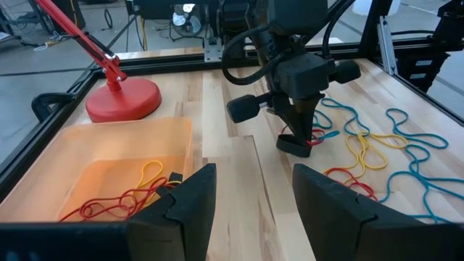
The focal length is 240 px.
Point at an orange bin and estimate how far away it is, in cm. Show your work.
Location: (88, 166)
Opposite edges: (80, 125), (103, 196)
Size in pixels = √((103 − 80)² + (196 − 125)²) = 75 px
Real size ≈ 11.0 cm
Distance = focal length × real size ÷ size in pixels = 240 × 11.0 ÷ 75 = 35.2 cm
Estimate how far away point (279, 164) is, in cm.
35.2
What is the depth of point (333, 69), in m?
0.263
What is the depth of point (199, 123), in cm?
43.7
